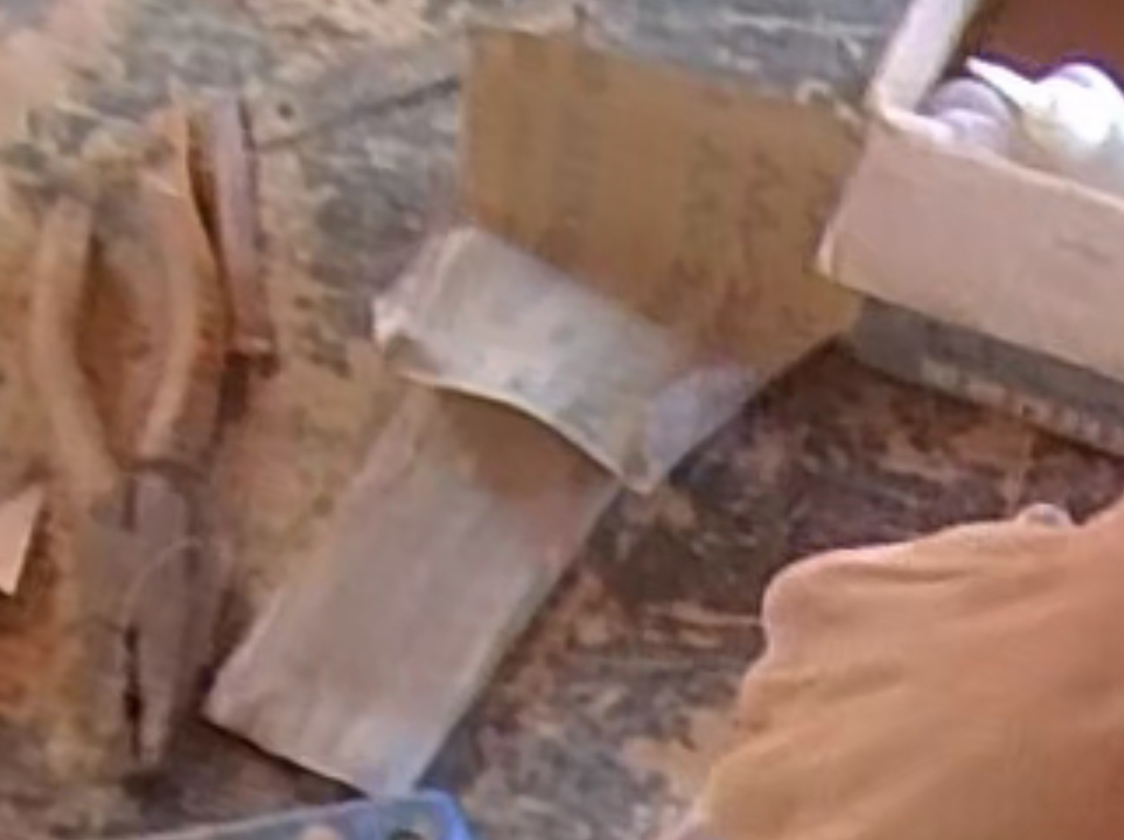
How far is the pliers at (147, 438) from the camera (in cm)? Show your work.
Edge pixels: (101, 163), (164, 762)
Physical size parallel to the image plane ≈ 15.7 cm
Apparent size = √((164 − 101)² + (762 − 163)²) = 602 px
Focal length ≈ 2050 px
Distance from the camera = focal length × physical size ÷ apparent size = 2050 × 15.7 ÷ 602 = 53.5 cm
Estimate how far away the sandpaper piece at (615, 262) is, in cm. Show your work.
Edge pixels: (454, 175), (849, 324)
Physical size parallel to the image plane ≈ 10.8 cm
Apparent size = √((849 − 454)² + (324 − 175)²) = 422 px
Distance from the camera = focal length × physical size ÷ apparent size = 2050 × 10.8 ÷ 422 = 52.5 cm
